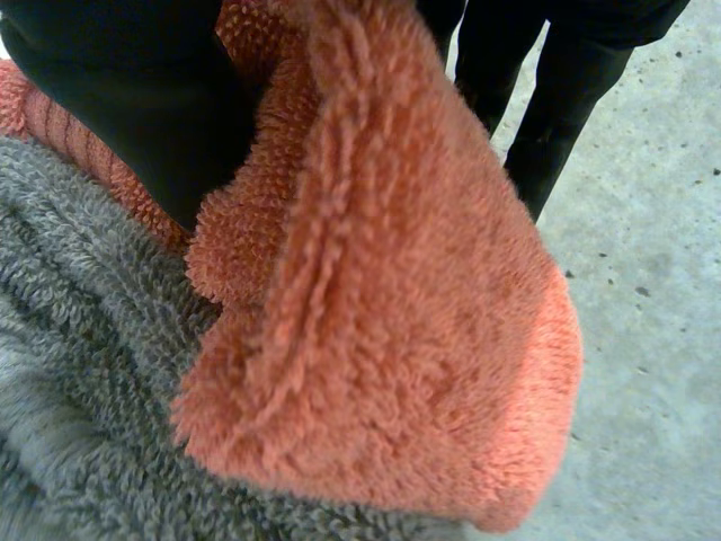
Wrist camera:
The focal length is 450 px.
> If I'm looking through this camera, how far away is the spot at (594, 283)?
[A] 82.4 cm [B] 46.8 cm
B
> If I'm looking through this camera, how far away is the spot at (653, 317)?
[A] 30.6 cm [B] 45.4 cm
B
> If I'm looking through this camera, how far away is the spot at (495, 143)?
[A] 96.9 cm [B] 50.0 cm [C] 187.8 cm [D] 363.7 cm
B
